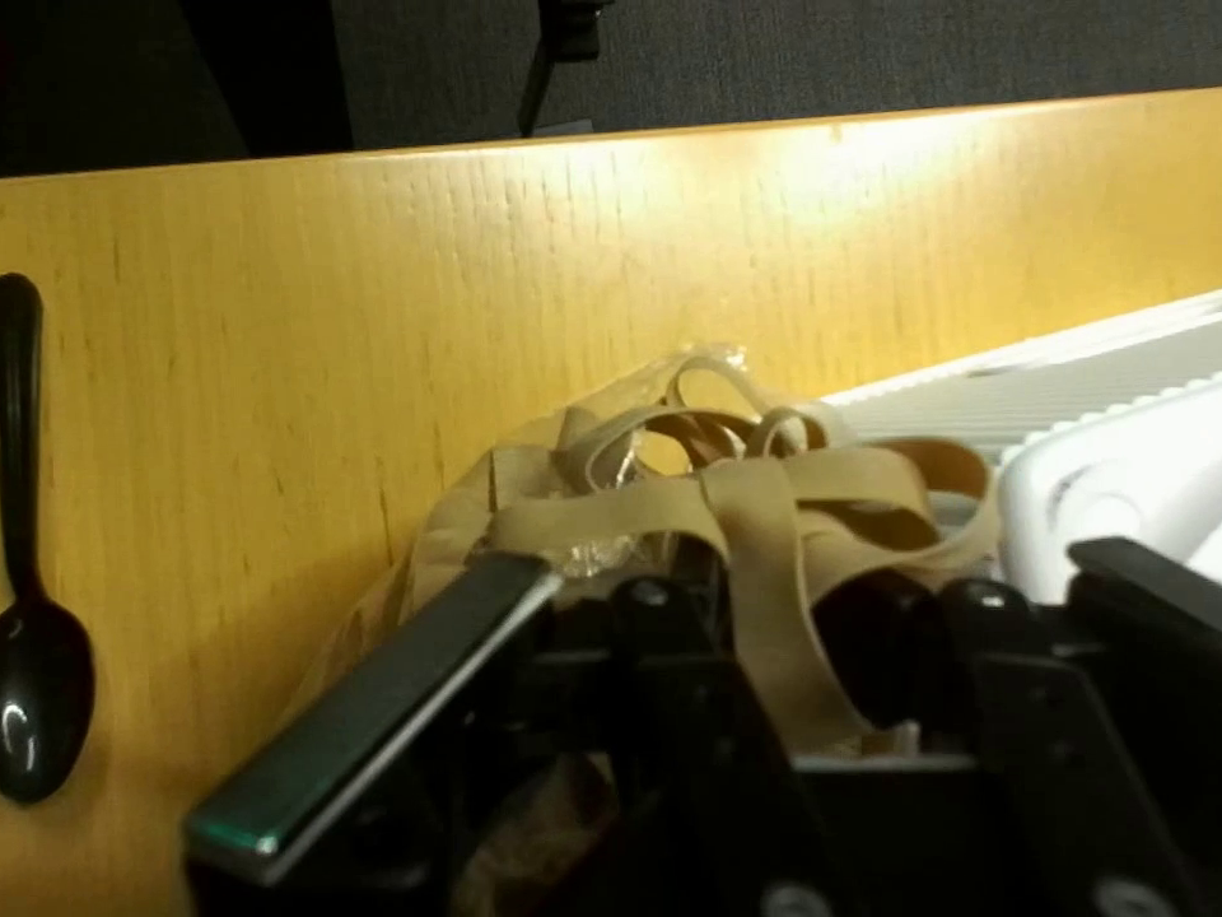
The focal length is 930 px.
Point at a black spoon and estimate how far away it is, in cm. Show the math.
Position in the image: (19, 538)
Edges: (31, 283), (31, 803)
Size in pixels = 803 − 283 = 520 px
Actual size ≈ 16.1 cm
Depth = focal length × actual size ÷ size in pixels = 930 × 16.1 ÷ 520 = 28.8 cm
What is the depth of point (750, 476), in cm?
15.3
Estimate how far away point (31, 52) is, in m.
1.000
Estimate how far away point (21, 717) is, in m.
0.281
